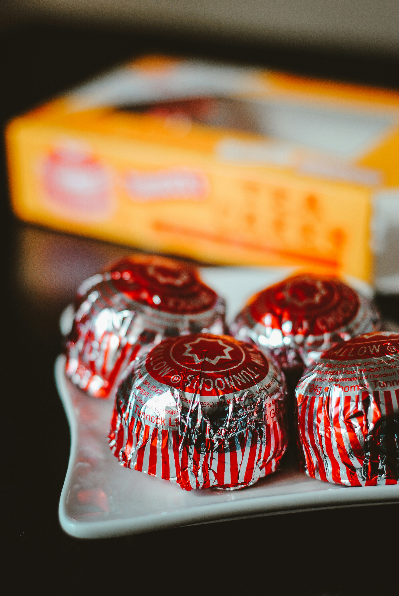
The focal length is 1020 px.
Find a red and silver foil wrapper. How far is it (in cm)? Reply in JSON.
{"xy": [202, 413], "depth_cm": 29.9}
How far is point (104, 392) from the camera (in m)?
0.344
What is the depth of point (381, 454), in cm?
29.5
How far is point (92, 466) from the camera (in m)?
0.312
